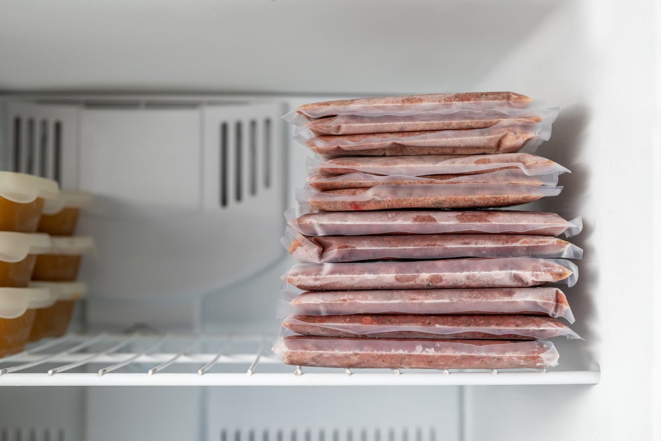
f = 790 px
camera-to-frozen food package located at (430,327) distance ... 50.2 centimetres.
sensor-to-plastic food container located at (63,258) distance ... 63.5 centimetres.
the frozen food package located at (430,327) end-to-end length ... 18.9 centimetres.
